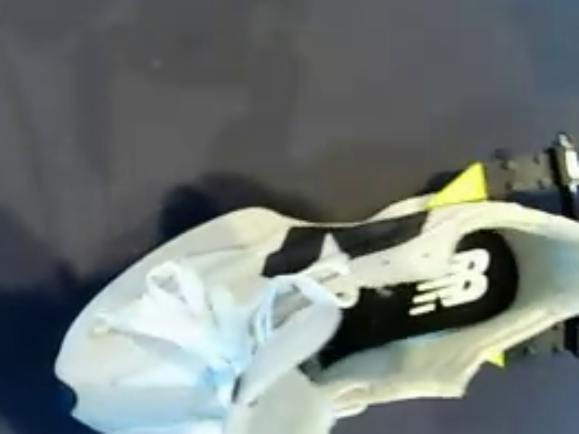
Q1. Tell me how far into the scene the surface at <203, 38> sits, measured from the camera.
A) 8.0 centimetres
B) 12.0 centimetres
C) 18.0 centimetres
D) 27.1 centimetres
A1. D

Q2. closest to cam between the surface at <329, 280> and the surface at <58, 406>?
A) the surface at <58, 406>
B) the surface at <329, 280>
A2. B

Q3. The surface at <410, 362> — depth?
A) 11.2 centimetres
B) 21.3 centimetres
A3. B

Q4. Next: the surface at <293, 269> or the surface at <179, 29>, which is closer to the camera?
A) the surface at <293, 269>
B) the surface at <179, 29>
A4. A

